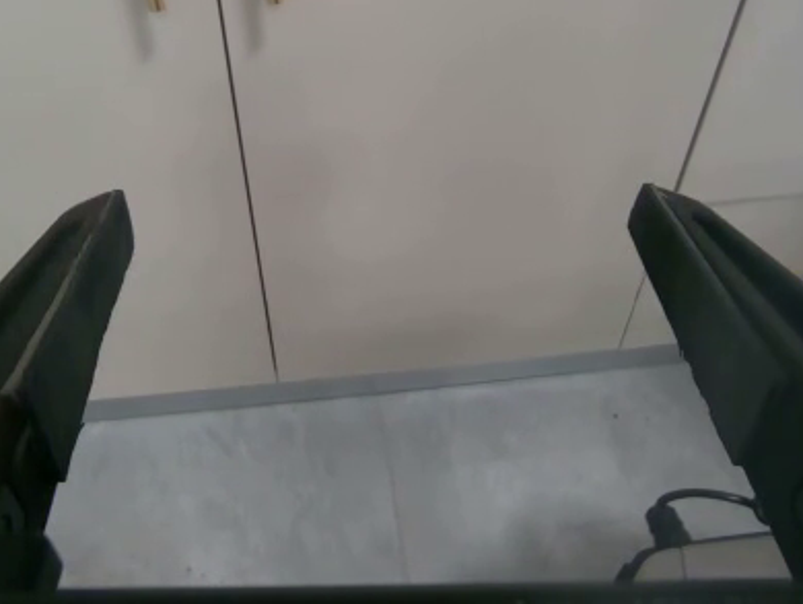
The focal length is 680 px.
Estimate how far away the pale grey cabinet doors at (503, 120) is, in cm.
59.6
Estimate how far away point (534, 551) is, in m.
0.715
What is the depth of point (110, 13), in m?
0.475
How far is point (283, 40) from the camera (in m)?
0.503
